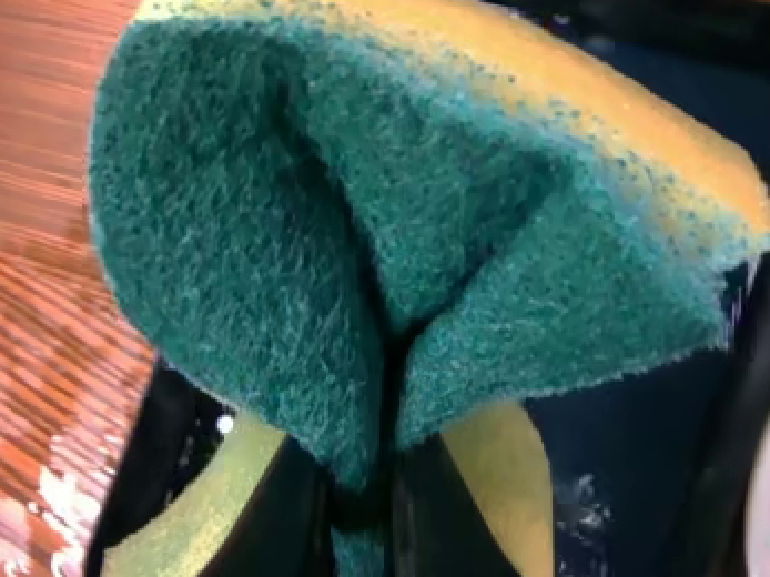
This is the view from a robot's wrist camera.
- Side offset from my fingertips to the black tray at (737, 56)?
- 5 in right, more or less.
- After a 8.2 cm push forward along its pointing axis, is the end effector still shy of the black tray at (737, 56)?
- Yep
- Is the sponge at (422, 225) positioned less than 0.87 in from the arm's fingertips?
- Nope
